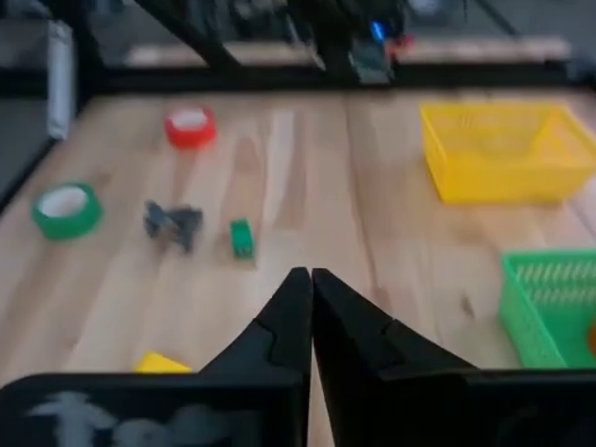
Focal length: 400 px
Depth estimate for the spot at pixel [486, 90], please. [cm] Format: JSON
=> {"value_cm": 59.0}
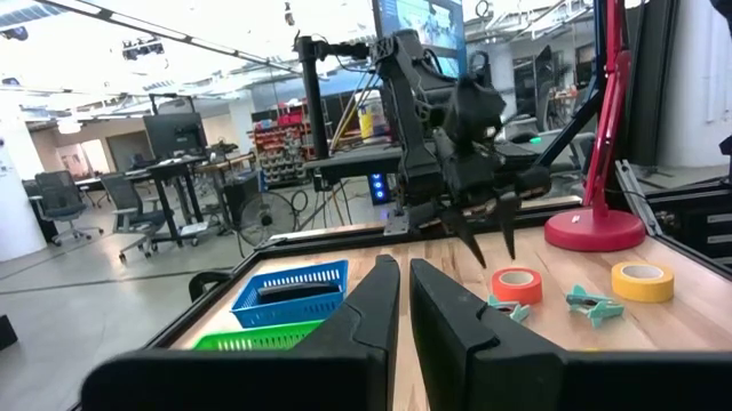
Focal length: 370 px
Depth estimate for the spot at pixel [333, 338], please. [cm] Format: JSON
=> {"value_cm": 6.2}
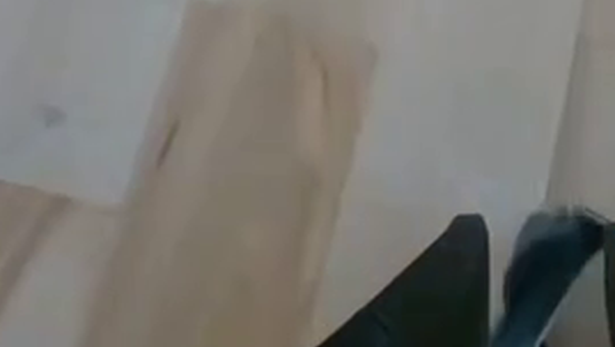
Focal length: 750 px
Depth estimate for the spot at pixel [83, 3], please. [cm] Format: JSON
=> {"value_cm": 20.8}
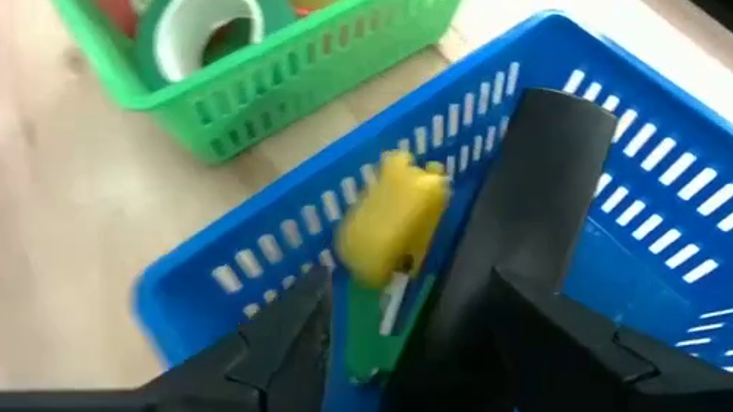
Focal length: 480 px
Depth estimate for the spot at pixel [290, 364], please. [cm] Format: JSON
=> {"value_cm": 7.0}
